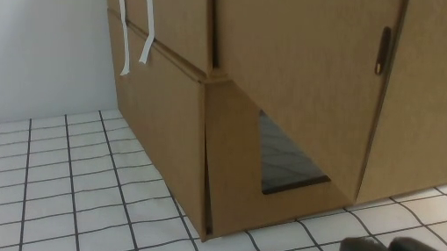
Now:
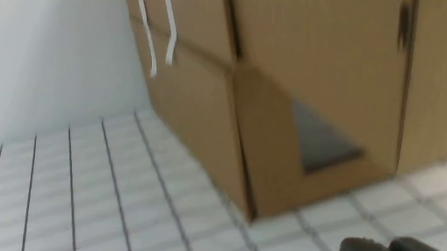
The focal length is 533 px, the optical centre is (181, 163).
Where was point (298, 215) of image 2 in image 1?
[251, 237]
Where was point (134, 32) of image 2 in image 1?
[110, 31]
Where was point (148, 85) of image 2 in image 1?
[118, 84]
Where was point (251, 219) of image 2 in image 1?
[205, 236]
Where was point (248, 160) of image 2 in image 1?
[210, 173]
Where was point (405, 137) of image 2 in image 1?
[367, 170]
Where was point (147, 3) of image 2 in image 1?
[126, 3]
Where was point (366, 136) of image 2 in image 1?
[330, 165]
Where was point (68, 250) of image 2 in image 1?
[15, 245]
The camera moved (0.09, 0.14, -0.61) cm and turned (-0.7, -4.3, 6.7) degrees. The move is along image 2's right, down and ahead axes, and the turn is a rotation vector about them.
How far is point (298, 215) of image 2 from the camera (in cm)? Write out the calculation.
Match in image 1: (251, 237)
Lens distortion: small
Corrected for the turn = (251, 237) rotated by (0.7, 4.3, -6.7) degrees = (300, 220)
Disparity in y = 220 − 215 = 5 px, too small to triangulate
Estimated depth ≈ 41.4 cm
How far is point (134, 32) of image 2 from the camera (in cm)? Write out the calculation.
Match in image 1: (110, 31)
Lens distortion: small
Corrected for the turn = (110, 31) rotated by (0.7, 4.3, -6.7) degrees = (135, 32)
Disparity in x = 135 − 134 = 1 px, too small to triangulate
Estimated depth ≈ 63.0 cm
